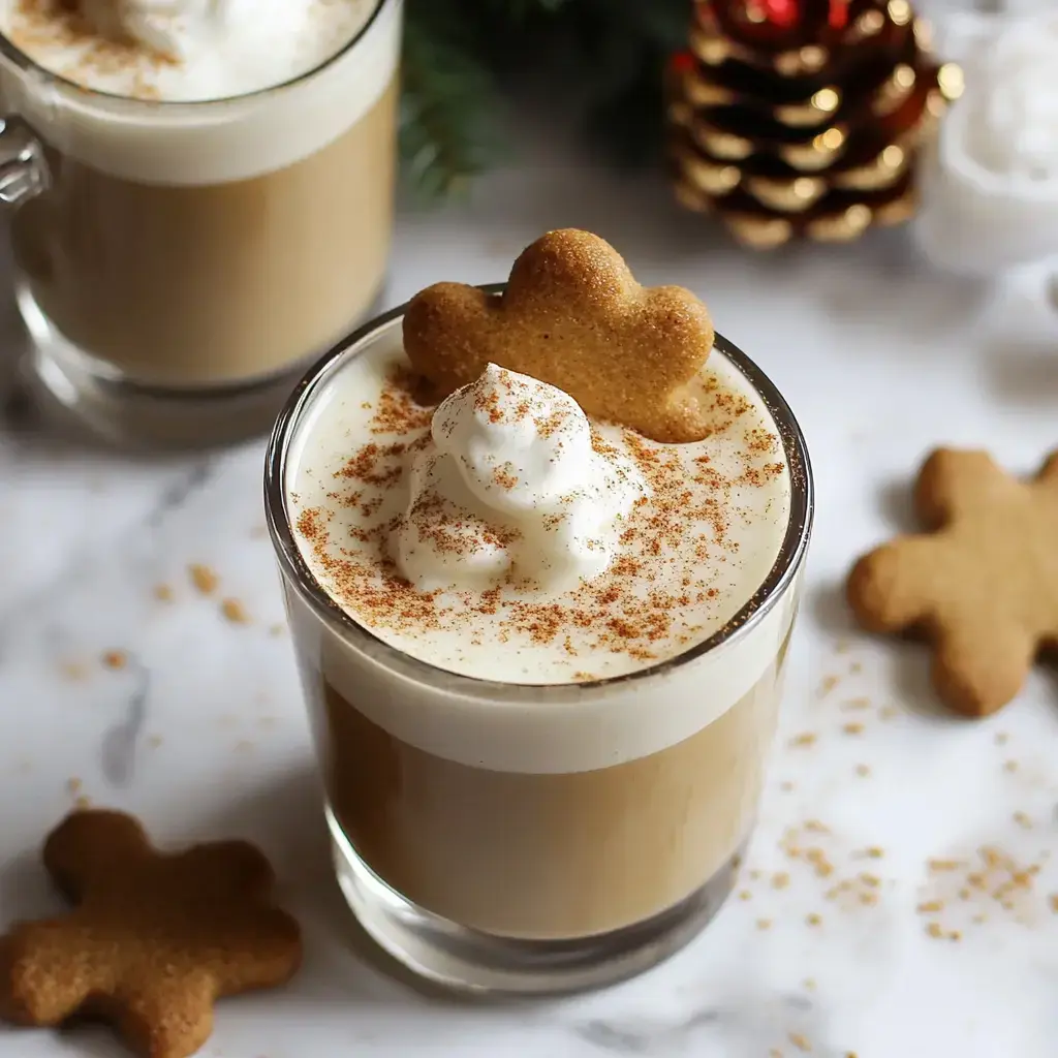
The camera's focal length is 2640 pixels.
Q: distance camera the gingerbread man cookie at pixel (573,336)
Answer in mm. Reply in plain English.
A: The distance from the camera to the gingerbread man cookie at pixel (573,336) is 428 millimetres.
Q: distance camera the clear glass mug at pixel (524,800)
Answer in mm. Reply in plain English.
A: The distance from the camera to the clear glass mug at pixel (524,800) is 421 millimetres.
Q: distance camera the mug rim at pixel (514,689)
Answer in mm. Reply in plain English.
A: The distance from the camera to the mug rim at pixel (514,689) is 396 millimetres.
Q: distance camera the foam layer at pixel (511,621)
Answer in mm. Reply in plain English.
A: The distance from the camera to the foam layer at pixel (511,621) is 409 millimetres.
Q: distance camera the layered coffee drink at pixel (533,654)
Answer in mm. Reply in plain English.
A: The distance from the camera to the layered coffee drink at pixel (533,654) is 404 millimetres.
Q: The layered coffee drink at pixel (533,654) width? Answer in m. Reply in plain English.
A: Side to side, the width of the layered coffee drink at pixel (533,654) is about 0.077 metres.
